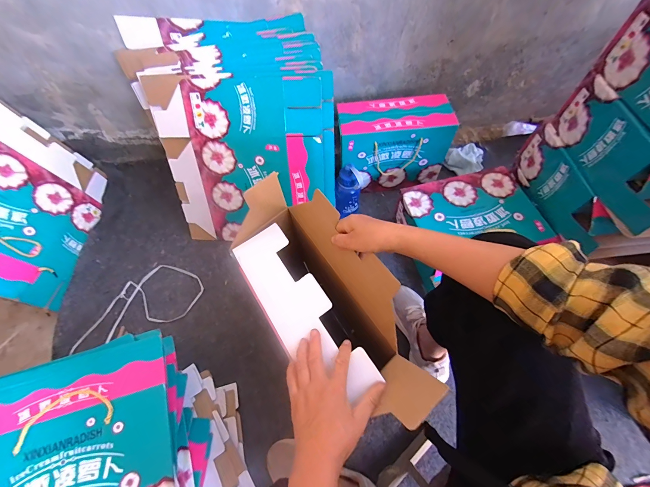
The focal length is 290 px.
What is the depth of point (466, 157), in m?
1.03
